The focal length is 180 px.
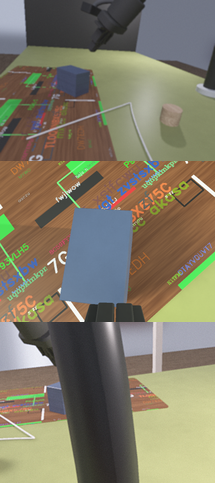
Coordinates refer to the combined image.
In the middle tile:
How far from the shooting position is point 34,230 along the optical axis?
25.3cm

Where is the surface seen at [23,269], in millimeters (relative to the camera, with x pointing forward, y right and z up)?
(241, -111, -37)

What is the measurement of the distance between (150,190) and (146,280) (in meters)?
0.120

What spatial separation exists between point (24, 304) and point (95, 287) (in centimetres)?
12.7

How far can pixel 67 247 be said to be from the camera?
239 millimetres

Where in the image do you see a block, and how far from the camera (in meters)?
(98, 257), 0.158 meters

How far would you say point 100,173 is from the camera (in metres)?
0.261

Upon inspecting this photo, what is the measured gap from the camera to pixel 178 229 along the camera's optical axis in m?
0.224

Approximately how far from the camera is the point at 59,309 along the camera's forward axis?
0.723 ft

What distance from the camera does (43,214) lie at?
0.257 m

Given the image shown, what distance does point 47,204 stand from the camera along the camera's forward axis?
10.25 inches

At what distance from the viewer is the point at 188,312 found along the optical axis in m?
0.199

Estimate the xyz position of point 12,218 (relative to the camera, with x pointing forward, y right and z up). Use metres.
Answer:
(0.263, -0.136, 0.034)
